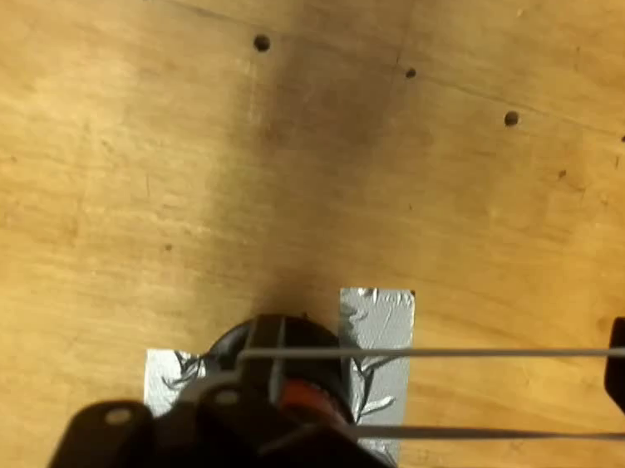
Query: So how far away from us is point (x=479, y=458) in this picture?
Result: That's 40.1 centimeters.
Query: So how far away from us is point (x=167, y=40) in this picture?
Result: That's 35.5 centimeters.
Query: So how far away from us is point (x=312, y=290) in this picture?
Result: That's 37.9 centimeters.
Query: So how far away from us is point (x=392, y=414) in this picture?
Result: That's 39.1 centimeters.
